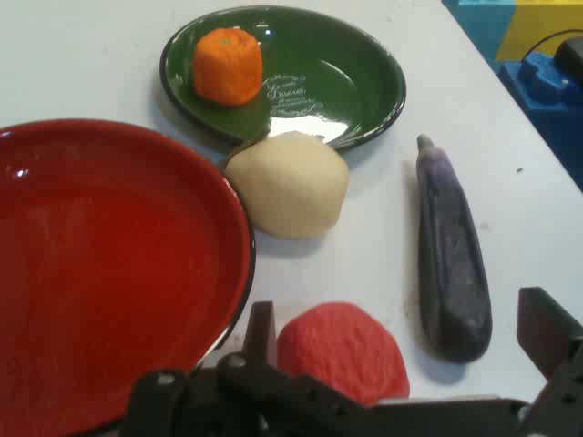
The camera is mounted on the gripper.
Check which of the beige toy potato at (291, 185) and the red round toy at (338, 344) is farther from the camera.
the beige toy potato
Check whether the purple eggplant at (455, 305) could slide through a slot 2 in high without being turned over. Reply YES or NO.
YES
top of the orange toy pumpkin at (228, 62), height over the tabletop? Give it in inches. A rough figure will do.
2 in
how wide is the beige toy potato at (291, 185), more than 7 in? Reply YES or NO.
NO
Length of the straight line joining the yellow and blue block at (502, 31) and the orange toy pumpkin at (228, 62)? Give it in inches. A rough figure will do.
42 in
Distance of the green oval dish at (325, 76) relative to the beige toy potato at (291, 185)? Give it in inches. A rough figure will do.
9 in
